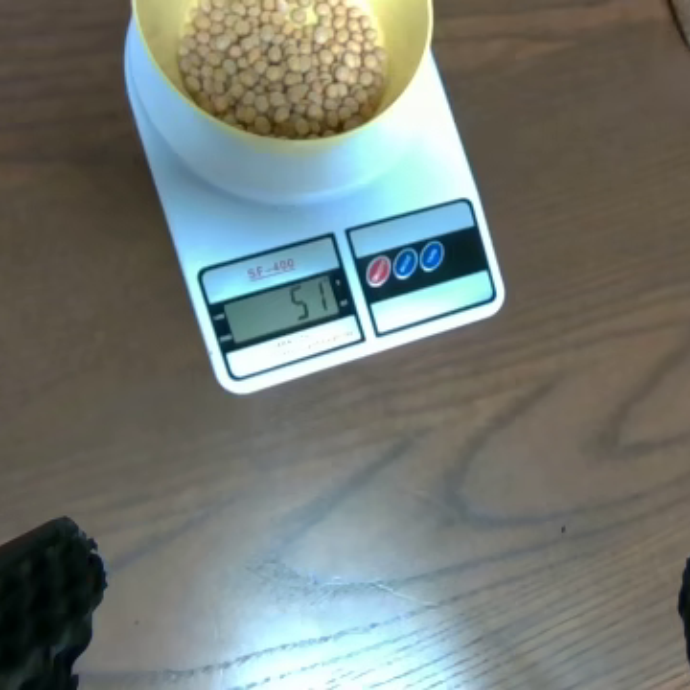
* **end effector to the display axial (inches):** 8.0
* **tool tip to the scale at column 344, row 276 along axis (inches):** 8.7
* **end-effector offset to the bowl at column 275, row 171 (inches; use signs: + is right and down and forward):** [-2.0, -0.9, 7.8]
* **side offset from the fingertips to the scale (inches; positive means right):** -1.0
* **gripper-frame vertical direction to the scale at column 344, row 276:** down
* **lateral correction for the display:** left
